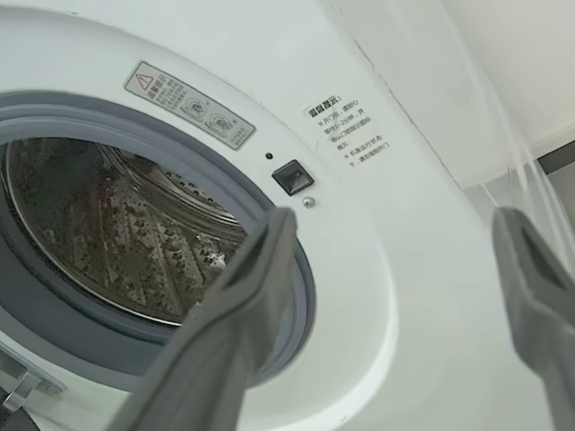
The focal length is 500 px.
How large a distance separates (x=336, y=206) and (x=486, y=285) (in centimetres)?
12.5

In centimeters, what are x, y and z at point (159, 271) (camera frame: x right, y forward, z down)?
(-18.7, 79.4, 8.2)

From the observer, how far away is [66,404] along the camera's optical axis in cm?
62.3

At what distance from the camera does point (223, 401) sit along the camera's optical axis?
0.076 metres

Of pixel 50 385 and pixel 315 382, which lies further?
pixel 50 385

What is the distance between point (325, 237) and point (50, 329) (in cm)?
34.1

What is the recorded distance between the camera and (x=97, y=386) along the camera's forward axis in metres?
0.592

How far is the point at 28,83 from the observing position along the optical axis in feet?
1.187

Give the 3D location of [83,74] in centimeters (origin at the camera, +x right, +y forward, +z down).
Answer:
(-13.0, 34.7, -9.2)

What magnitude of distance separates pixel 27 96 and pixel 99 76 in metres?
0.061

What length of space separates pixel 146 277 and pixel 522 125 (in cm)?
70.1

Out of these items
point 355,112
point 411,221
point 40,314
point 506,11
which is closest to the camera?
point 355,112

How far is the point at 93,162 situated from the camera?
31.57 inches

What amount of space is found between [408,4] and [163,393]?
0.468 m

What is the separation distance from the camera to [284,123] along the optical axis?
30.7cm

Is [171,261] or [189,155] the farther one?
[171,261]

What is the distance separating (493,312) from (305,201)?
0.168 meters

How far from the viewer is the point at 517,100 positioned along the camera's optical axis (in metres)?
0.850

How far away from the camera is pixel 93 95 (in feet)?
1.166

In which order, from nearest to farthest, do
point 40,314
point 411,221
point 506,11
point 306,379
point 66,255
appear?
point 411,221 → point 306,379 → point 40,314 → point 66,255 → point 506,11

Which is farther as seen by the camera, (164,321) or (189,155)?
(164,321)

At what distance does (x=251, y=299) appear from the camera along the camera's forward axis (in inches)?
3.53

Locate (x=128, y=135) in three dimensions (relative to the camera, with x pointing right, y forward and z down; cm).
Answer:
(-10.7, 36.5, -5.6)
